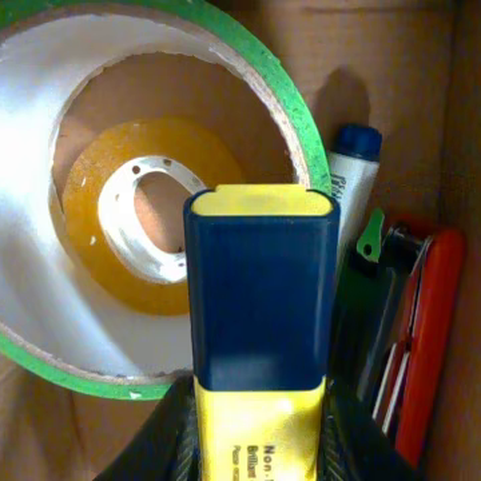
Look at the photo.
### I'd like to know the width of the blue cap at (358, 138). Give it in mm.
About 12 mm.

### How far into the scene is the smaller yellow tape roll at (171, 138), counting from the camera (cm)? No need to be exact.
Roughly 12 cm from the viewpoint.

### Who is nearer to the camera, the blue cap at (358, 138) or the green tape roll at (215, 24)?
The green tape roll sits closer.

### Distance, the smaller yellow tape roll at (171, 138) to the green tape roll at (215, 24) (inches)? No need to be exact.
Estimated: 2 in.

